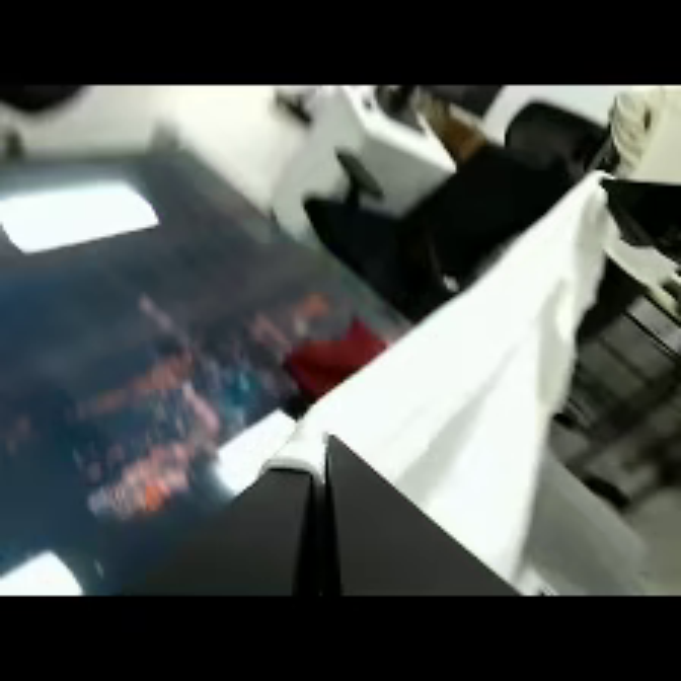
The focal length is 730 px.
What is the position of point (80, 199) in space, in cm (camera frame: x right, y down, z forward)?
(-34.8, -22.5, 107.2)

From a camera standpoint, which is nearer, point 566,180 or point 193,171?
point 193,171

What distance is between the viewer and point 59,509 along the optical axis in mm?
698

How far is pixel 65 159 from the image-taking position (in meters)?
1.124

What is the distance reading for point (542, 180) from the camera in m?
2.050

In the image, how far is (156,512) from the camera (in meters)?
0.759

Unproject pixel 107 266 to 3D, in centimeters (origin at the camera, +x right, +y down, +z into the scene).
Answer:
(-28.6, -11.8, 99.7)

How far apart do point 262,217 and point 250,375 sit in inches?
17.49

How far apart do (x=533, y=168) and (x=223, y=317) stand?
133.0 cm

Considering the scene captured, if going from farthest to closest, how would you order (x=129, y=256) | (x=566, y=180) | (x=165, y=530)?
(x=566, y=180)
(x=129, y=256)
(x=165, y=530)

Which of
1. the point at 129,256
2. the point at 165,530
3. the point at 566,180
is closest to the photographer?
the point at 165,530

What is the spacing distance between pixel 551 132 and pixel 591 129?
0.111 m

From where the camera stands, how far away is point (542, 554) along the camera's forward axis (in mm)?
1110

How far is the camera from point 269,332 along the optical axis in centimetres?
110.5

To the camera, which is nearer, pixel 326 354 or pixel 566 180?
pixel 326 354

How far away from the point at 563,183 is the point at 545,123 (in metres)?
0.202

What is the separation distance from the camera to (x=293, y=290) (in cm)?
122.9

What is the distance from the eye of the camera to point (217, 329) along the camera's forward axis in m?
1.037

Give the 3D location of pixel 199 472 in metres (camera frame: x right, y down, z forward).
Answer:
(-0.134, 0.137, 0.829)

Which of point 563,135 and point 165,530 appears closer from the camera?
point 165,530

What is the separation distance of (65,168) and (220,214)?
0.272m

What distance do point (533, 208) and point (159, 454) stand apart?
1.593m

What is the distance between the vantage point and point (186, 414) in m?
0.884
